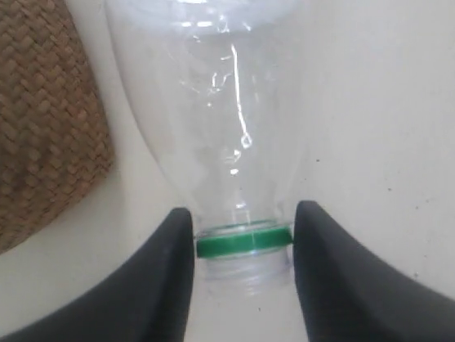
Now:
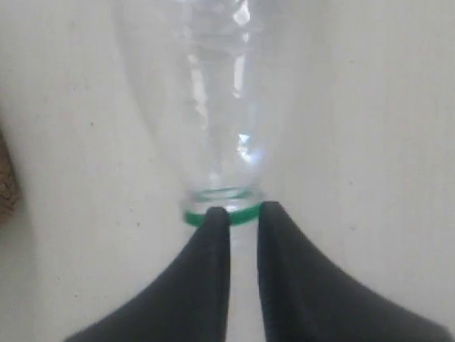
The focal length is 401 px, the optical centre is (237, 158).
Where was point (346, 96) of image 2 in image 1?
out of view
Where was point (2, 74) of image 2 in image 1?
[104, 30]
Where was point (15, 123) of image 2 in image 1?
[115, 83]
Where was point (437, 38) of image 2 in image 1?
out of view
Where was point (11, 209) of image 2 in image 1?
[107, 170]
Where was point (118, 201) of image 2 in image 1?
[222, 164]
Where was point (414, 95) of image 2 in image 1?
out of view
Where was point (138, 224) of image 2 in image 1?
[243, 189]
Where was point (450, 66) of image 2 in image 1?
out of view
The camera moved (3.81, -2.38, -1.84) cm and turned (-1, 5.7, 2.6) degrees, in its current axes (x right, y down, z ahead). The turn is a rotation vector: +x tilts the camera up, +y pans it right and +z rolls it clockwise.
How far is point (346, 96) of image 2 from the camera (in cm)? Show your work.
Match in image 1: out of view, so can't triangulate
Depth ~ 16.1 cm
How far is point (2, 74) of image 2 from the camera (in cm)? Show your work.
Match in image 1: (104, 30)
Lens distortion: small
Corrected for the turn = (104, 30) rotated by (1, -5.7, -2.6) degrees = (51, 24)
Shift in y = 24 - 74 = -50 px
Pixels from centre = 24 - 158 = -134 px
Depth = (focal length * move down - pixels from centre * move ahead) / shift = (401 * (-2.38) - (-134) * (-1.84)) / (-50) = (-954.38 - 246.56) / (-50) = -1200.94 / (-50) = 24.0 cm
